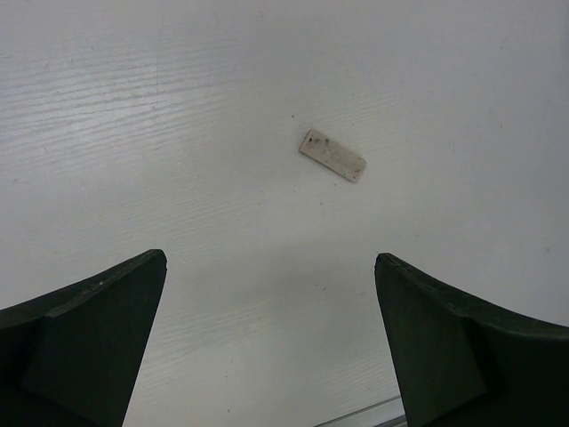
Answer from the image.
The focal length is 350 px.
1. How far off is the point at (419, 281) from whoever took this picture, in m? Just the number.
0.106
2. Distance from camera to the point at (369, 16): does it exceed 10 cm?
yes
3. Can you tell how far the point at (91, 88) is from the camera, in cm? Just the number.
25.2
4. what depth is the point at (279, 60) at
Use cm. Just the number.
27.3
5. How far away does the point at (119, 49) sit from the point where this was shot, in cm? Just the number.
25.3
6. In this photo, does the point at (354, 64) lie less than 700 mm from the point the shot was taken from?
yes
